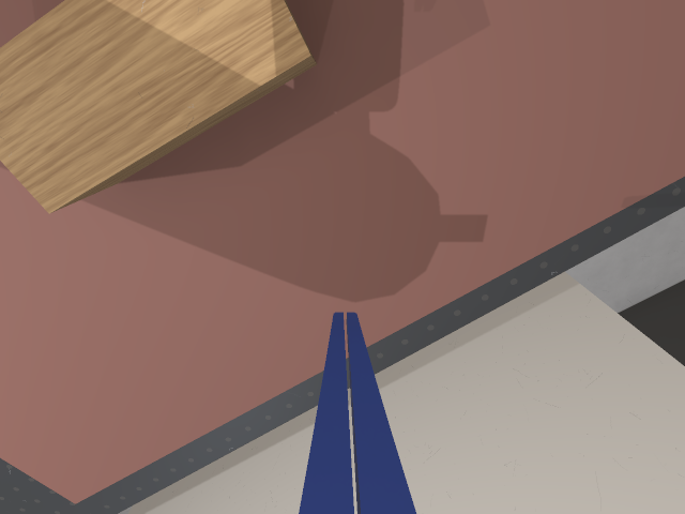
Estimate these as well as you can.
From the camera, how far is the block located at (133, 85), in cm? Format: JSON

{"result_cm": 12.4}

Estimate the real-world distance between the block located at (133, 85) and the spot at (475, 95). In cm, please. Format: JSON

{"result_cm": 14.6}

Find the distance between the spot at (574, 183) and the spot at (141, 472). In cm, please. Format: JSON

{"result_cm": 36.0}

